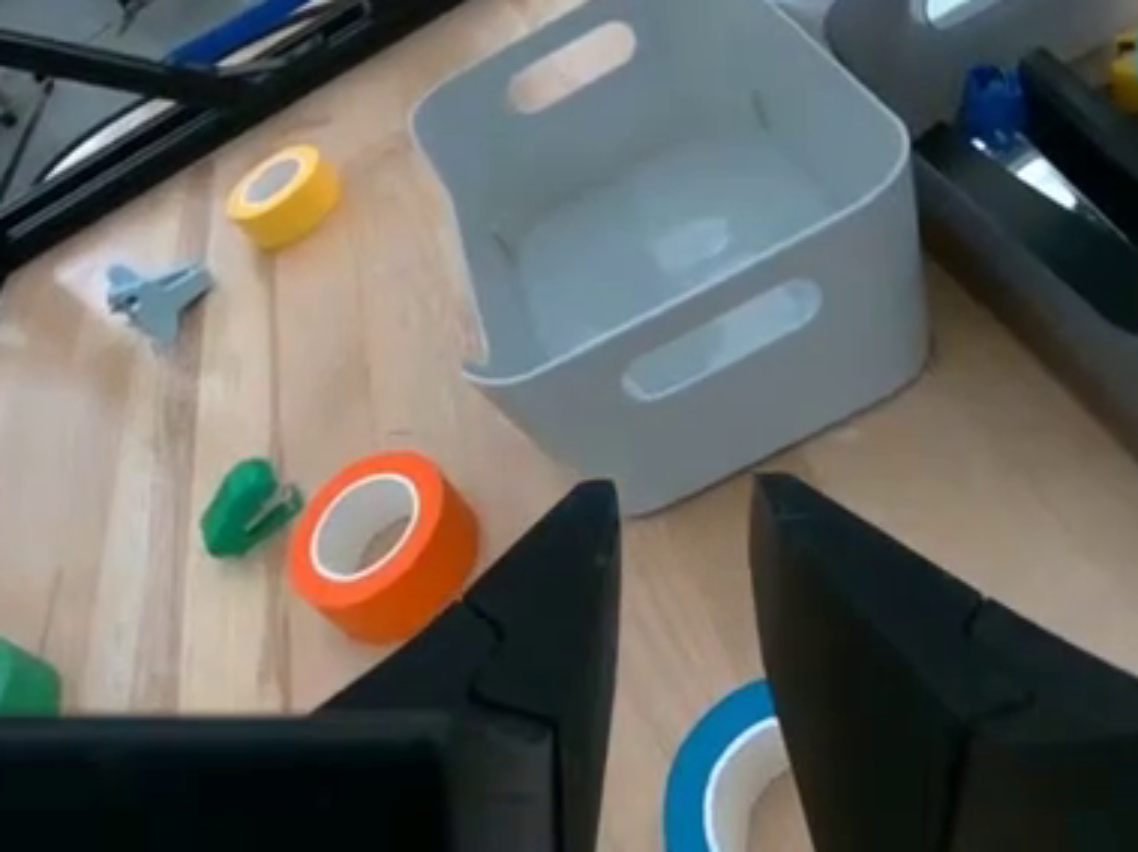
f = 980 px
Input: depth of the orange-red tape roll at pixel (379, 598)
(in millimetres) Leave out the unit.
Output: 311
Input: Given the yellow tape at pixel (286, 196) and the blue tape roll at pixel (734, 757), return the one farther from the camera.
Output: yellow tape
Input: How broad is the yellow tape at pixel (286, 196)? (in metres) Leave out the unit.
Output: 0.056
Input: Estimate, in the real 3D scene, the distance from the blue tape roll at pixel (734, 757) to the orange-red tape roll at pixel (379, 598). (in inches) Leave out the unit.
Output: 5.2
